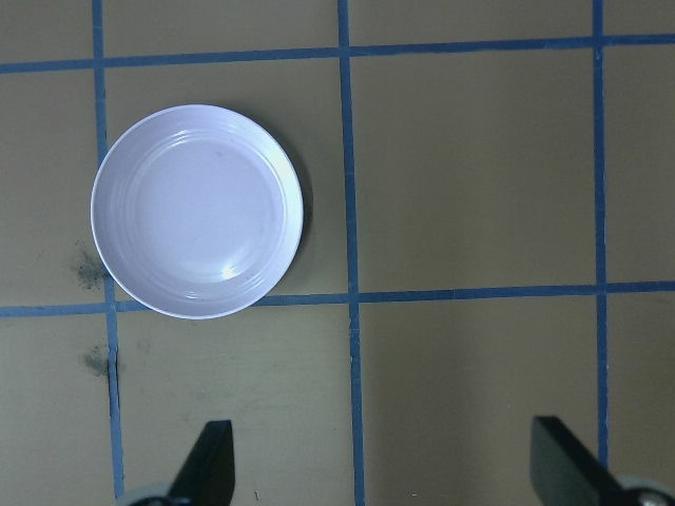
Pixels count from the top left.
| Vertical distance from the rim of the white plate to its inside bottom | 0.022 m |
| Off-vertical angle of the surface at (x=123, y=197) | 61° |
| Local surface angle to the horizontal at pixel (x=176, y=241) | 2° |
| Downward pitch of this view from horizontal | 87° |
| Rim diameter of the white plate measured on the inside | 0.186 m |
